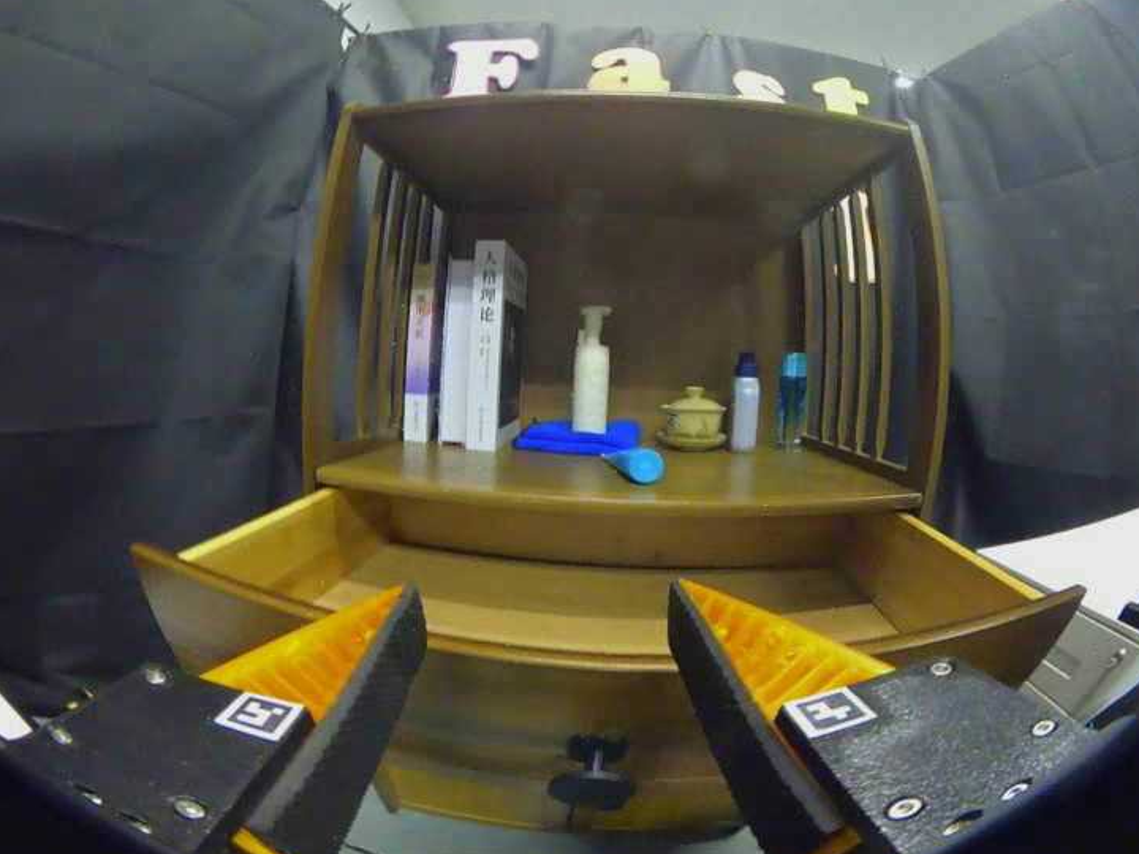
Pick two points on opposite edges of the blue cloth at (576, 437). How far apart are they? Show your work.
True size ~ 14.1 cm
Opposite edges: (517, 439), (639, 436)
Size in the image = sqrt((639 - 517)**2 + (439 - 436)**2) = 122 px
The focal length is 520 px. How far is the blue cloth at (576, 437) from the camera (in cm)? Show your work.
Depth = focal length * true size / size in the image = 520 * 14.1 / 122 = 60.1 cm
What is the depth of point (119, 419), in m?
0.71
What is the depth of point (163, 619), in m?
0.22
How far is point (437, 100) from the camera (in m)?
0.41
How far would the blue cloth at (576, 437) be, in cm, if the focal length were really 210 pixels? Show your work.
Depth = focal length * true size / size in the image = 210 * 14.1 / 122 = 24.3 cm
